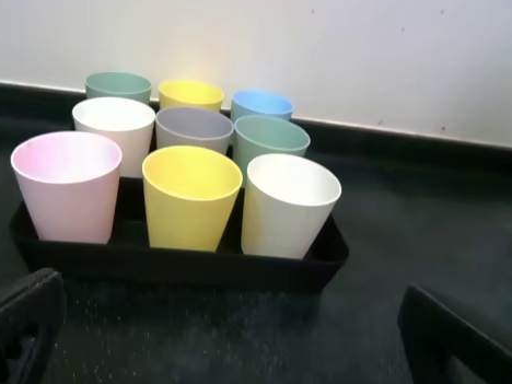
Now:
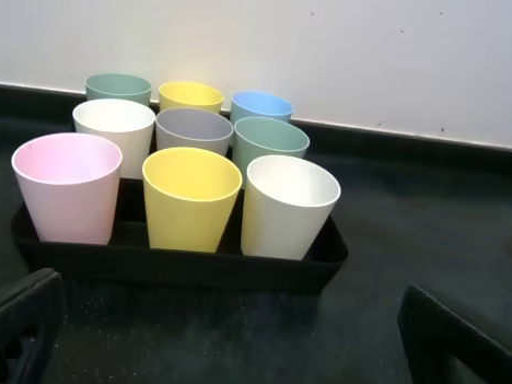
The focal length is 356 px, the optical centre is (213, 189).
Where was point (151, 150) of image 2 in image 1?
[151, 149]
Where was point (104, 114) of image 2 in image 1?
[104, 112]
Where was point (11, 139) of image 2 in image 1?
[11, 138]
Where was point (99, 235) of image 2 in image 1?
[98, 234]
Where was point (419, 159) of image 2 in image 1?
[420, 158]
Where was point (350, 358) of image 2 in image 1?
[351, 357]
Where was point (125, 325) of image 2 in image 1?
[125, 324]
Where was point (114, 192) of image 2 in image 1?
[114, 190]
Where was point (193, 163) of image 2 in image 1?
[193, 162]
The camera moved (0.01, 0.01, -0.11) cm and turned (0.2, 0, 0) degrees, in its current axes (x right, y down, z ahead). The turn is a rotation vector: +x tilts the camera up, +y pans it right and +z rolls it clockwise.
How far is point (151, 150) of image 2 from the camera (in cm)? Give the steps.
Match in image 1: (151, 149)
Lens distortion: small
Corrected for the turn = (151, 149) rotated by (-0.2, 0, 0) degrees = (151, 150)
Disparity in x = 151 − 151 = 0 px, too small to triangulate
Depth ≈ 37.2 cm
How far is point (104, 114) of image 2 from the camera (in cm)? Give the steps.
Match in image 1: (104, 112)
Lens distortion: small
Corrected for the turn = (104, 112) rotated by (-0.2, 0, 0) degrees = (104, 113)
Disparity in y = 113 − 114 = -1 px, too small to triangulate
Depth ≈ 35.1 cm
